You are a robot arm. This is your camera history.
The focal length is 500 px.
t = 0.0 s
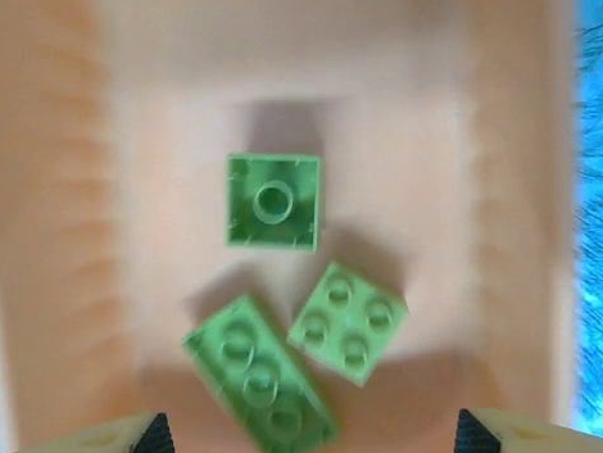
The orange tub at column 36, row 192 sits 0.172 m from the camera.
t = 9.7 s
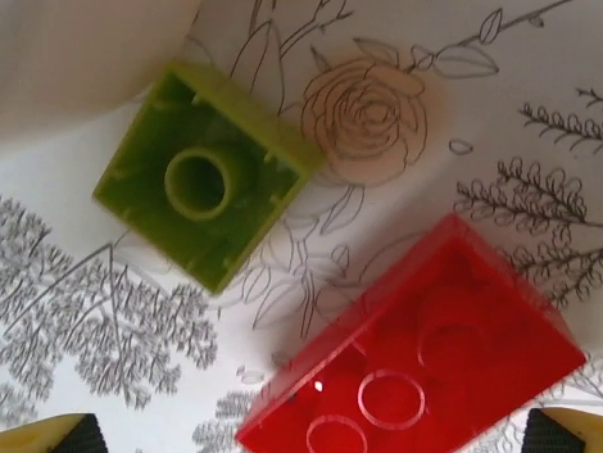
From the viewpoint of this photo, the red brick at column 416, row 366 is 0.092 m away.
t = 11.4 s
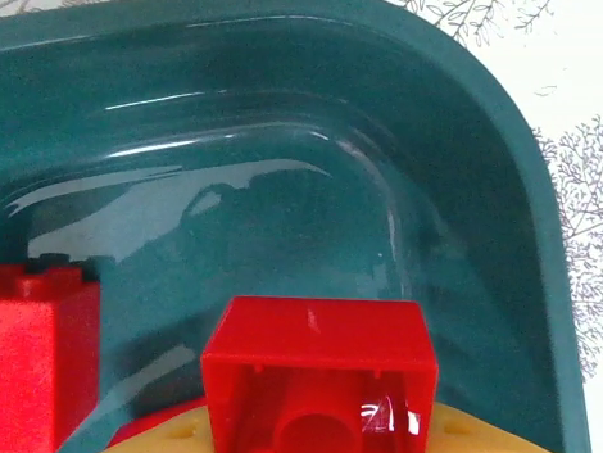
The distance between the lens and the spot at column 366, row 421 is 0.069 m.
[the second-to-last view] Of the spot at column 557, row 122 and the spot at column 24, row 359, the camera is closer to the spot at column 557, row 122.
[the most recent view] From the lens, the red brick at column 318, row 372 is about 0.065 m away.
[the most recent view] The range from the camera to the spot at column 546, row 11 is 0.157 m.
